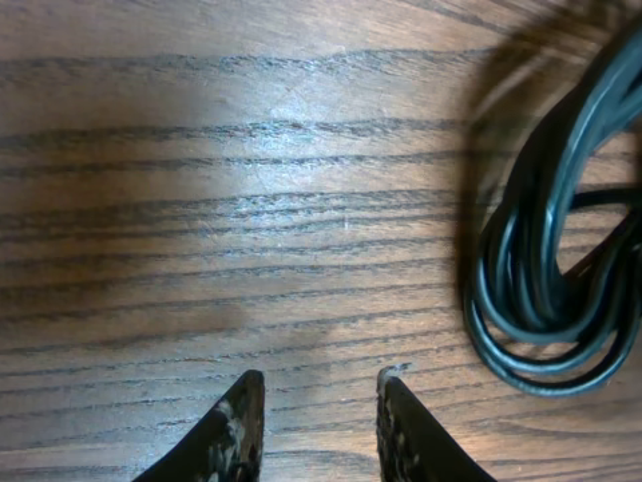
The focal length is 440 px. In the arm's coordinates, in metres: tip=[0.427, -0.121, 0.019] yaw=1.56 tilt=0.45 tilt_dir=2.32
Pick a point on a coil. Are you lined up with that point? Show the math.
Coil: pixel (541, 295)
Spot straight below the gripper: (292, 350)
Error right in the image ~ 0.070 m
Error up in the image ~ 0.015 m
Image right, in the arm's axes = (cos(yaw), sin(yaw)) = (cos(1.56), sin(1.56)) = (0.011, 1.000)
Image up, in the arm's axes = (-sin(yaw), cos(yaw)) = (-1.000, 0.011)
Move = error right * image right + error up * image up = 0.070 * (0.011, 1.000) + 0.015 * (-1.000, 0.011) = (-0.014, 0.070) m
New position = tip + move = (0.427, -0.121) + (-0.014, 0.070) = (0.413, -0.051) m
Length of the move = sqrt((-0.014)**2 + 0.070**2) = 0.071 m
Lined up (within 0.02 m)? 0.071 >= 0.02, so no
